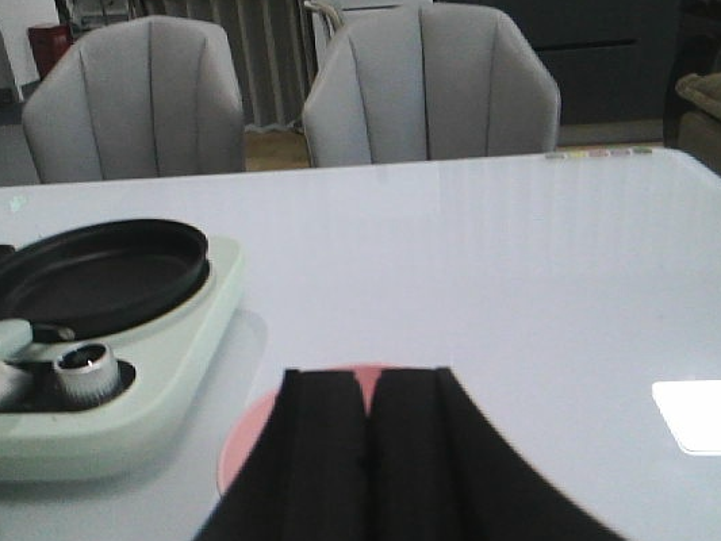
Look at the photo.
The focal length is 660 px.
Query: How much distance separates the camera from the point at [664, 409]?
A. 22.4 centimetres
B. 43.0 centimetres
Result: B
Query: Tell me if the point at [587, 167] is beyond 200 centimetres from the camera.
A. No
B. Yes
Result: A
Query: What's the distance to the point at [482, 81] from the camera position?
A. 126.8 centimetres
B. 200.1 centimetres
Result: A
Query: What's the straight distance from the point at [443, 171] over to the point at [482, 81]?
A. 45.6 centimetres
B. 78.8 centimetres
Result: A
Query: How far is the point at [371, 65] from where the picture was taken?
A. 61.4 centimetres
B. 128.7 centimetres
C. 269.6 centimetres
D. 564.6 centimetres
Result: B
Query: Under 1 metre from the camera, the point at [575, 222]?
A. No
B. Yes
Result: B
